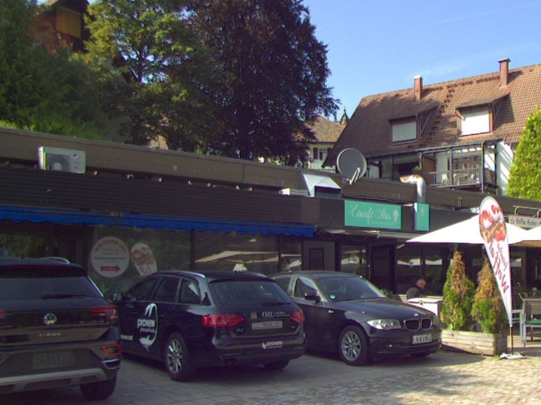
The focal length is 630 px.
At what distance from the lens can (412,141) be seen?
44143 millimetres

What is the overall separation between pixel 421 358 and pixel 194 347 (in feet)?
13.3

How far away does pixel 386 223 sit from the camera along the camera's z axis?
52.2ft

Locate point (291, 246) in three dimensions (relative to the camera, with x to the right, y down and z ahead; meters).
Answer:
(0.67, 1.33, 19.21)

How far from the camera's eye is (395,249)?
2220 centimetres

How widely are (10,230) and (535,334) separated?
10.9 meters

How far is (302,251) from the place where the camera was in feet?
55.7

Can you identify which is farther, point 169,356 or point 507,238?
point 507,238

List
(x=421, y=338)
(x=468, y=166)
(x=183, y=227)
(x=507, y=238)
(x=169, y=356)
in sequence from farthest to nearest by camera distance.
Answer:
(x=468, y=166)
(x=183, y=227)
(x=507, y=238)
(x=421, y=338)
(x=169, y=356)

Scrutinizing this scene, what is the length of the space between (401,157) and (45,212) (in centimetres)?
3564

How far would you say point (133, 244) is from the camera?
534 inches

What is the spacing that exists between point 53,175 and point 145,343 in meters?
3.83

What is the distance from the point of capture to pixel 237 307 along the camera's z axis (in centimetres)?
787

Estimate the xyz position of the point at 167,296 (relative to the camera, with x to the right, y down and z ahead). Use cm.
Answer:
(-148, 133, 919)

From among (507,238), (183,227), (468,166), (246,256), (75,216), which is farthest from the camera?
(468,166)

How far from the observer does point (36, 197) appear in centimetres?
1102

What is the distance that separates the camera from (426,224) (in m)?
16.7

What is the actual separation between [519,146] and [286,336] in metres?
27.8

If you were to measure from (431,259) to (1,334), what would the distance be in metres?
16.9

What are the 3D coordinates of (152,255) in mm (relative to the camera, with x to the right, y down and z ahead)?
(-2540, 1128, 13827)

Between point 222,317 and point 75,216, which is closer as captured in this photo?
point 222,317

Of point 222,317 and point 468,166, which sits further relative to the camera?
point 468,166

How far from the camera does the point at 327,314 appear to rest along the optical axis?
1000 cm
